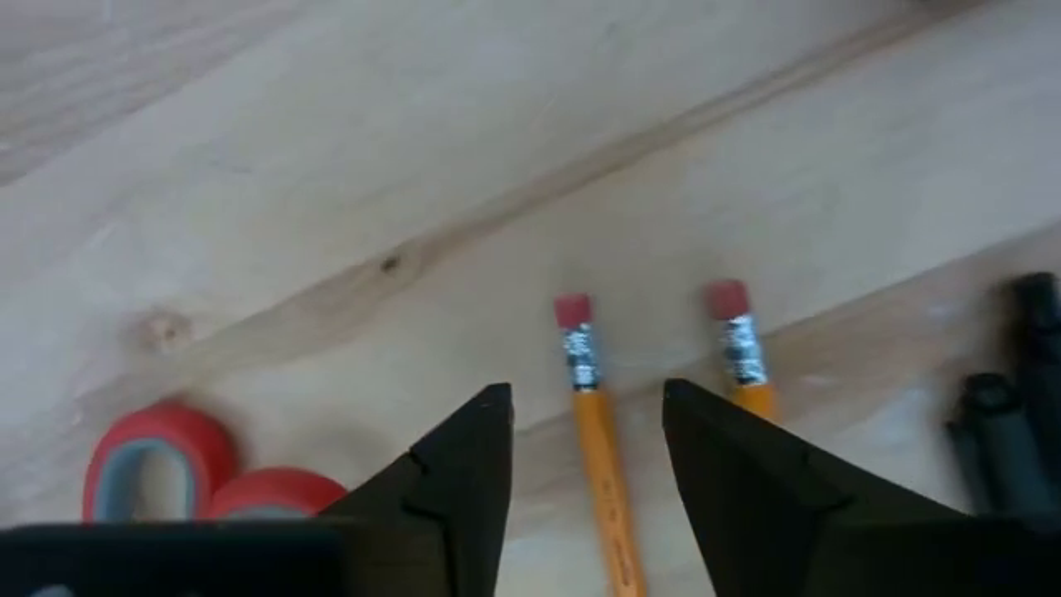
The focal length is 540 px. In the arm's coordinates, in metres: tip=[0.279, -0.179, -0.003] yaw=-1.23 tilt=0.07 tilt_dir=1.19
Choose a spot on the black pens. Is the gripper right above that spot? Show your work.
Black pens: pixel (1012, 413)
Where the gripper would land: (584, 394)
Offset right in the picture: about 0.083 m
Offset up in the picture: about 0.000 m
Picture right, in the arm's axes = (cos(yaw), sin(yaw)) = (cos(-1.23), sin(-1.23)) = (0.334, -0.942)
Picture up, in the arm's axes = (-sin(yaw), cos(yaw)) = (0.942, 0.334)
Move = offset right * picture right + offset up * picture up = 0.083 * (0.334, -0.942) + 0.000 * (0.942, 0.334) = (0.028, -0.078) m
Target = tip + move = (0.279, -0.179) + (0.028, -0.078) = (0.307, -0.257) m
Length of the move = sqrt(0.028^2 + (-0.078)^2) = 0.083 m
Lined up (within 0.02 m)? 0.083 >= 0.02, so no
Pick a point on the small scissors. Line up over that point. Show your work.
Small scissors: pixel (198, 488)
Where the gripper would land: (584, 394)
Offset right in the picture: about -0.087 m
Offset up in the picture: about -0.023 m
Picture right, in the arm's axes = (cos(yaw), sin(yaw)) = (cos(-1.23), sin(-1.23)) = (0.334, -0.942)
Picture up, in the arm's axes = (-sin(yaw), cos(yaw)) = (0.942, 0.334)
Move = offset right * picture right + offset up * picture up = -0.087 * (0.334, -0.942) + (-0.023) * (0.942, 0.334) = (-0.051, 0.074) m
Target = tip + move = (0.279, -0.179) + (-0.051, 0.074) = (0.228, -0.105) m
Length of the move = sqrt((-0.051)^2 + 0.074^2) = 0.090 m
Lined up before moving (within 0.02 m)? 0.090 >= 0.02, so no
